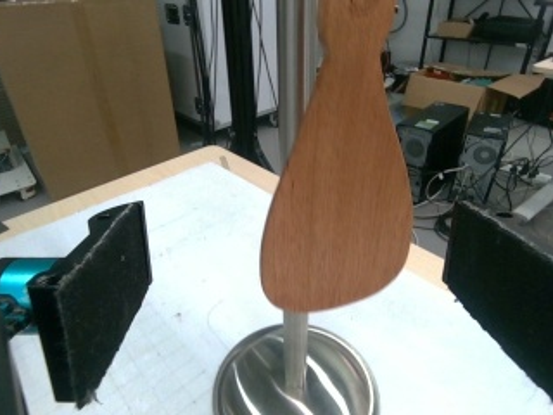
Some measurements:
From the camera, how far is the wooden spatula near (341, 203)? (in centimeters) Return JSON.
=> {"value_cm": 16.4}
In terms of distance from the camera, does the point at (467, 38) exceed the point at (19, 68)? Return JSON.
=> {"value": true}
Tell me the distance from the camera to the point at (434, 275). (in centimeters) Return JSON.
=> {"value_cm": 46.3}
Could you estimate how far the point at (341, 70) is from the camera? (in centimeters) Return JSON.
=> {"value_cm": 13.0}
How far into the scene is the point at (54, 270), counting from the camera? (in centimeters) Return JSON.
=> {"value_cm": 6.7}
